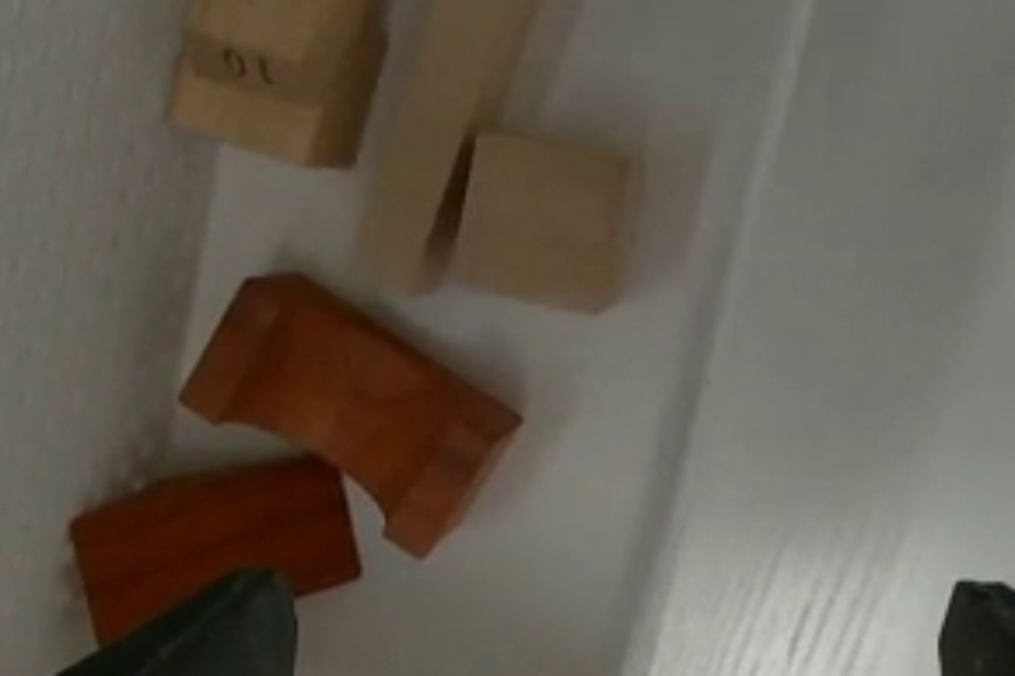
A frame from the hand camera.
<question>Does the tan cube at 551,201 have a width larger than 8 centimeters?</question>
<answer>no</answer>
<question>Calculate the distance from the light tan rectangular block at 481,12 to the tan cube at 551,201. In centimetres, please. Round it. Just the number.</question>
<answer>4</answer>
